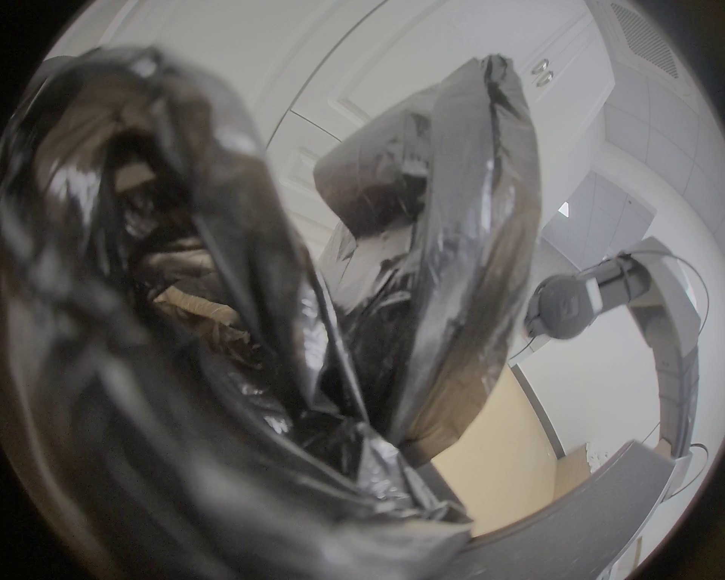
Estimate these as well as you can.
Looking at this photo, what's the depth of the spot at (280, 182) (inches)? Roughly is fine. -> approximately 14 inches
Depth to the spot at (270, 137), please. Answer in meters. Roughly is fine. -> approximately 0.29 meters
